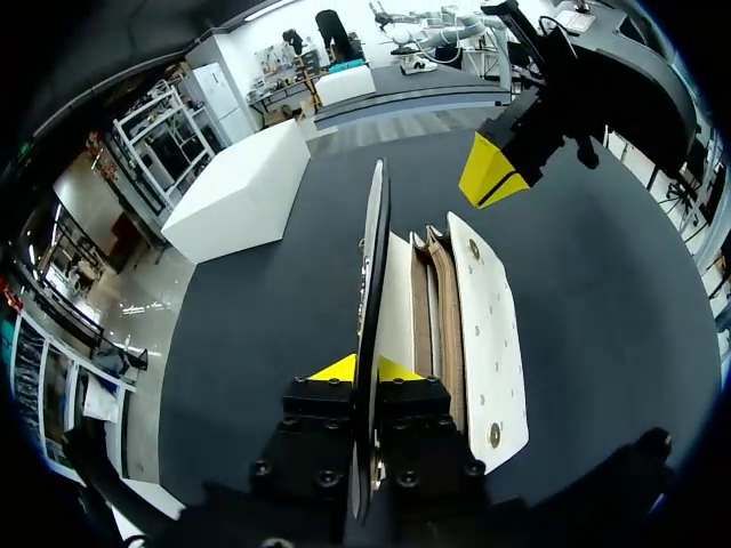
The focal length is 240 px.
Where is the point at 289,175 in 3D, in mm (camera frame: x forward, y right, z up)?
(547, -188, 242)

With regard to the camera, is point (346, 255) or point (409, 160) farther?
point (409, 160)

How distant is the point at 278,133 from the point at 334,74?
1.14m

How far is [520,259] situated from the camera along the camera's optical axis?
0.32 m

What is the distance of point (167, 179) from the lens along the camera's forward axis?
6.799 feet

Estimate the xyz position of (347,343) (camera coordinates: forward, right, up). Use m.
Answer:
(0.319, -0.023, -0.096)

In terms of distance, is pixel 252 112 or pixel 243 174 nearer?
pixel 243 174

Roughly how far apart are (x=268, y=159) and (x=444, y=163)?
395mm

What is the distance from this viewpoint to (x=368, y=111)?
940mm

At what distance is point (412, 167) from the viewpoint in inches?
20.43

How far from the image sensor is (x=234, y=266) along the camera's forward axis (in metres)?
0.48

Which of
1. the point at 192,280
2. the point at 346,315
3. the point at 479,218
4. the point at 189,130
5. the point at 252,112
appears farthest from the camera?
the point at 252,112

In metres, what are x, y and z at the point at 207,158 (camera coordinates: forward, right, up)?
(2.872, -2.459, 1.783)

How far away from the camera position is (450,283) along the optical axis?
0.15 m

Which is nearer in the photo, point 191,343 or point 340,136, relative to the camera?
point 191,343

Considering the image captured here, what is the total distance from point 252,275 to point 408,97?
104.5 cm

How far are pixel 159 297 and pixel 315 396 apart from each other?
9.993ft

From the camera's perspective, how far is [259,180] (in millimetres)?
414

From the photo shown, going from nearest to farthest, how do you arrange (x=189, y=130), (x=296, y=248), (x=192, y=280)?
(x=296, y=248) → (x=192, y=280) → (x=189, y=130)

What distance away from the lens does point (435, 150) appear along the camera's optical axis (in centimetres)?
54.6

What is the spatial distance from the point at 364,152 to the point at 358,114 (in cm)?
51.4

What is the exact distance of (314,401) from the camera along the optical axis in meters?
0.08

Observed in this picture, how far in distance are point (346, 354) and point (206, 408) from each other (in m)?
0.28
